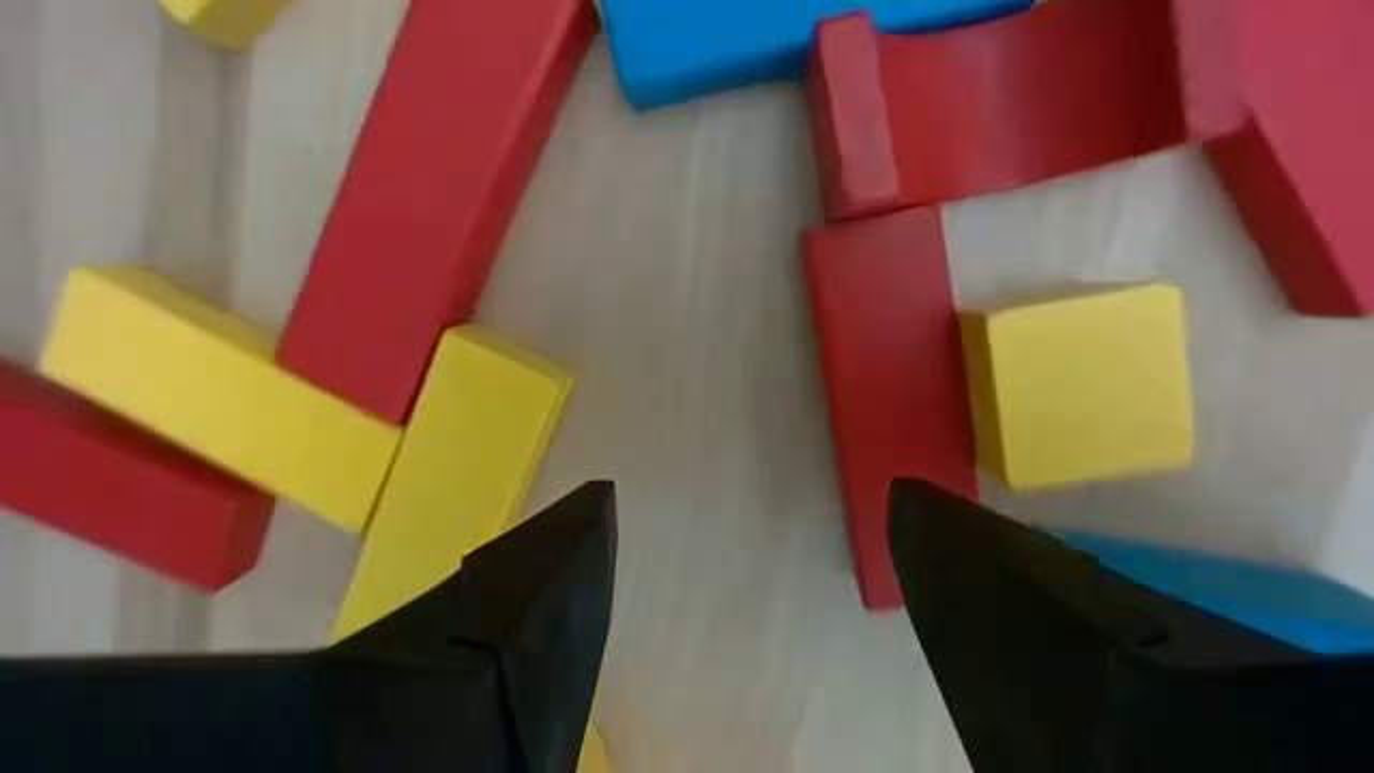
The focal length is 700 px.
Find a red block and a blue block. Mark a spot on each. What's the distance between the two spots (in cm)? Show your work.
Red block: pixel (484, 54), depth ~ 12.6 cm
Blue block: pixel (694, 46), depth ~ 12.4 cm
Offset across the image ~ 3.8 cm
Depth offset = 12.6 - 12.4 = 0.2 cm
Distance = sqrt(offset across the image**2 + depth offset**2) = sqrt(3.8**2 + 0.2**2) = 3.8 cm
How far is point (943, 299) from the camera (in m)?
0.128
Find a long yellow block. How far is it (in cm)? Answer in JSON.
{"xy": [494, 394], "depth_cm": 13.7}
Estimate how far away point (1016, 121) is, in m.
0.123
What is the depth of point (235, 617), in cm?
16.4
